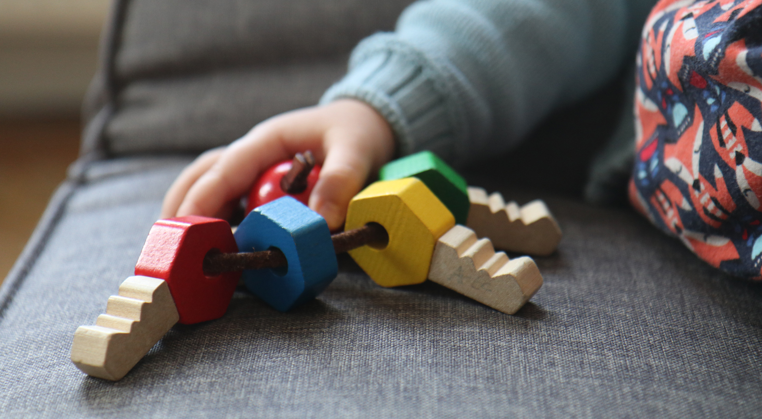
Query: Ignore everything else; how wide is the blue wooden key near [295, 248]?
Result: 33 millimeters
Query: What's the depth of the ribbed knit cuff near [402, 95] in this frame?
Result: 315 millimeters
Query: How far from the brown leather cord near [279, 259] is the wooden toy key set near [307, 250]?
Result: 10 millimeters
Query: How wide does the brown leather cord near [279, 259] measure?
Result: 5 millimeters
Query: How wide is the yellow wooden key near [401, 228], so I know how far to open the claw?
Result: 36 millimeters
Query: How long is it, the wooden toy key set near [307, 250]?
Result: 154 millimeters
